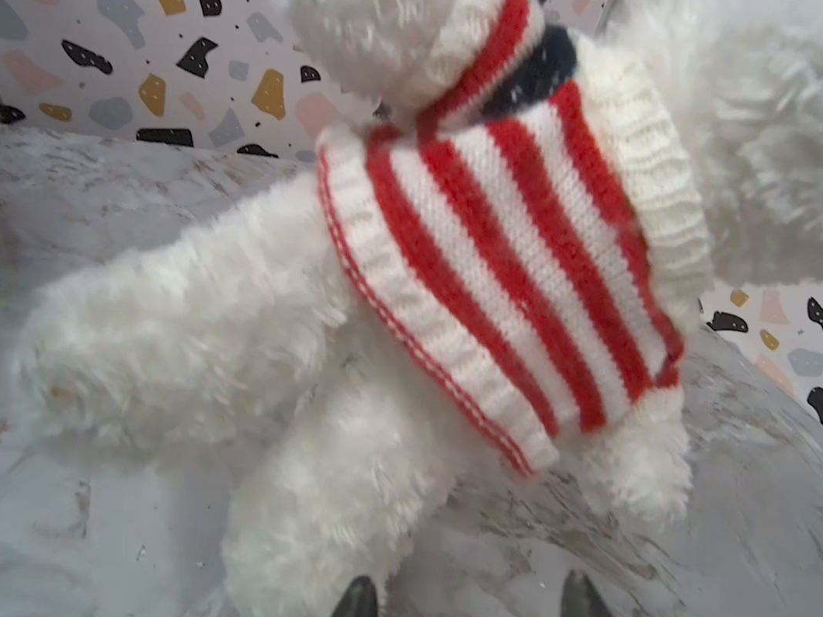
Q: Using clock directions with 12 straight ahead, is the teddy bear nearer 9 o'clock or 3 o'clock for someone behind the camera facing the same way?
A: 3 o'clock.
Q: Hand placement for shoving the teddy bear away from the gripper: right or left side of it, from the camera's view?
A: Left.
